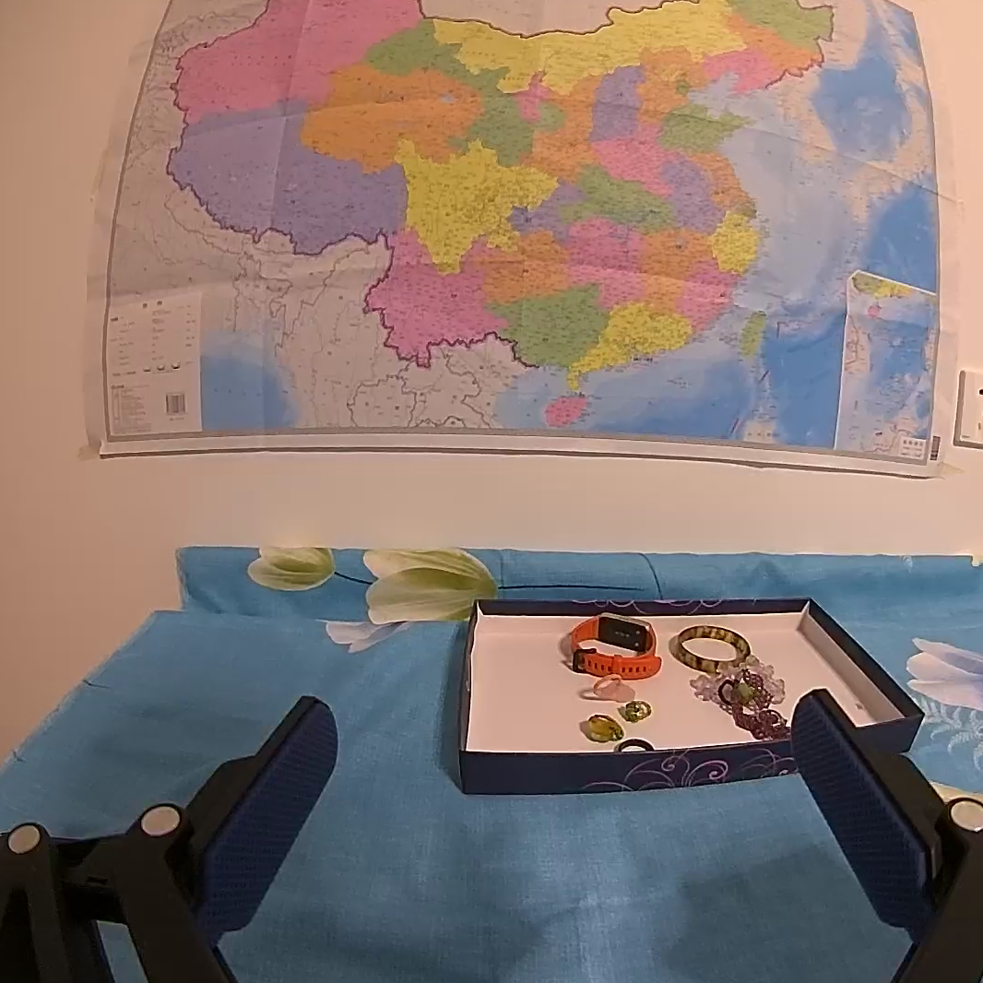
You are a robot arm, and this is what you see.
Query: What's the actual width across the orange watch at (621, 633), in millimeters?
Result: 67 mm
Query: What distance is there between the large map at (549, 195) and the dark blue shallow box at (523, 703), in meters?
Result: 0.415 m
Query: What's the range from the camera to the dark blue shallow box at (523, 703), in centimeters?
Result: 37.0 cm
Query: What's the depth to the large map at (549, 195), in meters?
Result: 0.433 m
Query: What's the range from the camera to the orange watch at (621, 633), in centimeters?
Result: 44.3 cm
